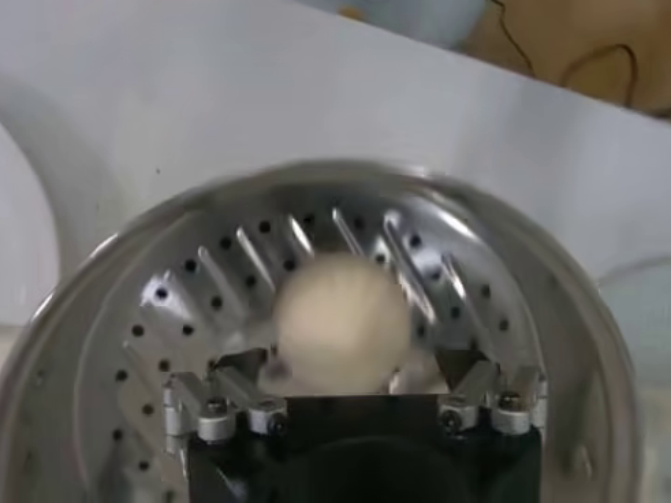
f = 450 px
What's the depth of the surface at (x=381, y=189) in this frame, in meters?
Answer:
The surface at (x=381, y=189) sits about 0.234 meters away.
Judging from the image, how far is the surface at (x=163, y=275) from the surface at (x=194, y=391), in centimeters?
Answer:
Approximately 10.0 centimeters.
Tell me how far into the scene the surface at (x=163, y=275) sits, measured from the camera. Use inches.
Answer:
Somewhere near 9.7 inches.
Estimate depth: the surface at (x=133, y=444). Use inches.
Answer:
10.1 inches from the camera.
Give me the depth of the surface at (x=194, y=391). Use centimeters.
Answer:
I'd estimate 16.4 centimeters.
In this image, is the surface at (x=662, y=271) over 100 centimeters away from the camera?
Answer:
No.
